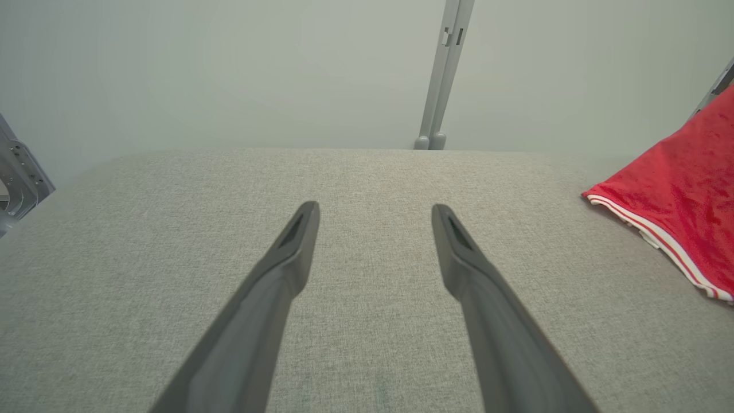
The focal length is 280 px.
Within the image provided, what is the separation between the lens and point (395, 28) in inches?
23.01

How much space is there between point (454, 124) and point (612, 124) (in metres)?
0.52

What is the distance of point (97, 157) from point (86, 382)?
68.1 centimetres

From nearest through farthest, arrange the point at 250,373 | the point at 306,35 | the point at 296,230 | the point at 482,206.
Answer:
the point at 250,373 < the point at 296,230 < the point at 482,206 < the point at 306,35

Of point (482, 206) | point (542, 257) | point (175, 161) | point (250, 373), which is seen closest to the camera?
point (250, 373)

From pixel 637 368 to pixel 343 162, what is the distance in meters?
0.34

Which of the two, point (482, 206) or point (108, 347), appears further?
point (482, 206)

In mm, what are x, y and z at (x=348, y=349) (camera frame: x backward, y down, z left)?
(-188, 103, 12)

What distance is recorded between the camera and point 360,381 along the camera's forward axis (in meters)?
0.17

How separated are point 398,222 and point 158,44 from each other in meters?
0.59

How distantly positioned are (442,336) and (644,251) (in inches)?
9.89

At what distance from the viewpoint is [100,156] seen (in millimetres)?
626

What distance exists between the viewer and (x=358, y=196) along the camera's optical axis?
1.025 feet

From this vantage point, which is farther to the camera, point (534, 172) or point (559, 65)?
point (559, 65)

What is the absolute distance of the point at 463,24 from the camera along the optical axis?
59.3 cm

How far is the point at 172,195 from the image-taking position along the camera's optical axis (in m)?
0.30

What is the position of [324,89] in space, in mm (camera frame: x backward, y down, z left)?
(-634, -247, 94)

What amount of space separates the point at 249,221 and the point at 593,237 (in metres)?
0.35

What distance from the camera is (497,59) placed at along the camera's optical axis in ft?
2.15

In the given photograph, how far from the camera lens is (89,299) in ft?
0.66

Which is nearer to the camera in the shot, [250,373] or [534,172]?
[250,373]

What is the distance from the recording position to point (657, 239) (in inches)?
11.17

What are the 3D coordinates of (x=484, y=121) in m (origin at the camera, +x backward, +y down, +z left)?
(-0.751, -0.205, -0.318)
